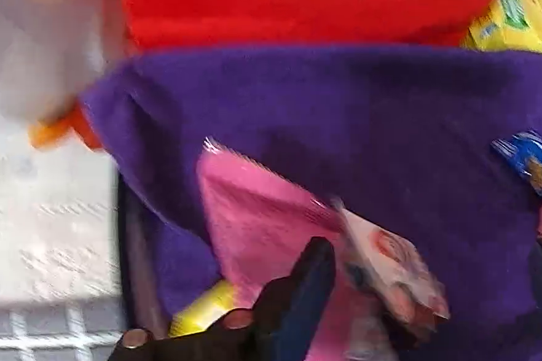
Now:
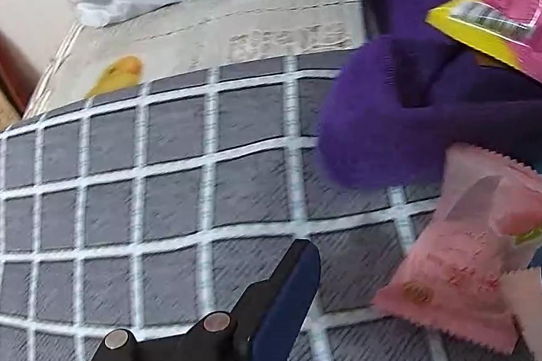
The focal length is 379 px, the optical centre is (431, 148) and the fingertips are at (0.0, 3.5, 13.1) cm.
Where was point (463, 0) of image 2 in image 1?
[208, 305]
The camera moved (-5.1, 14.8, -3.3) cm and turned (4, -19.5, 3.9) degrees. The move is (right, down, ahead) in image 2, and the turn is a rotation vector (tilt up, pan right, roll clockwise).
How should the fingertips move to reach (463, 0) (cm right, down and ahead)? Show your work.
Match in image 1: (208, 305)
Lens distortion: too large to triangulate
Estimated depth ≈ 17.2 cm
Right of the camera ≈ 1.5 cm
Down from the camera ≈ -7.1 cm
From the fingertips = (right, down, depth) - fingertips = (1.5, -7.1, 17.2) - (0.0, 3.5, 13.1) = (1.5, -10.6, 4.1) cm
Would the fingertips close on that exact spot? no
